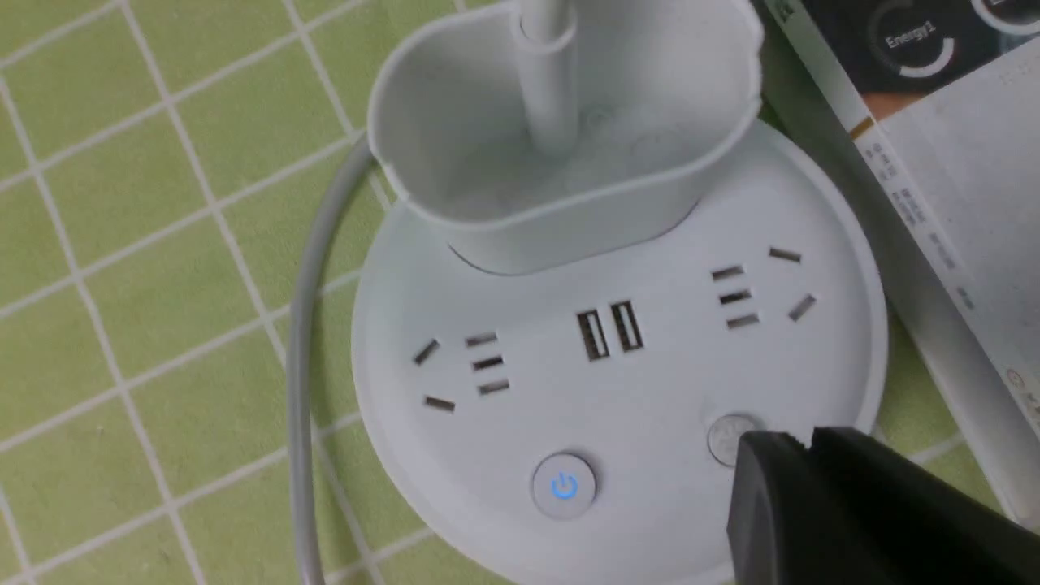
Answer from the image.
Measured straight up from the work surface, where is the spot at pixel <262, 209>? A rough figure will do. 0 centimetres
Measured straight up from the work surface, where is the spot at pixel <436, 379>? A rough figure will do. 3 centimetres
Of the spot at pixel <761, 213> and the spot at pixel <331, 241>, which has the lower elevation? the spot at pixel <331, 241>
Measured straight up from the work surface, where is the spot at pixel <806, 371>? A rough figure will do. 3 centimetres
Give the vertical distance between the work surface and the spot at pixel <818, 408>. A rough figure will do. 3 centimetres
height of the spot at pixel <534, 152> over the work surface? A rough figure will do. 4 centimetres
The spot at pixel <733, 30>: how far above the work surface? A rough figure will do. 9 centimetres
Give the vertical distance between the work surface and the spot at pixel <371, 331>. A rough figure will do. 3 centimetres
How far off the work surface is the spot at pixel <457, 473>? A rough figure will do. 3 centimetres
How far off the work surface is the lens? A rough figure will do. 21 centimetres
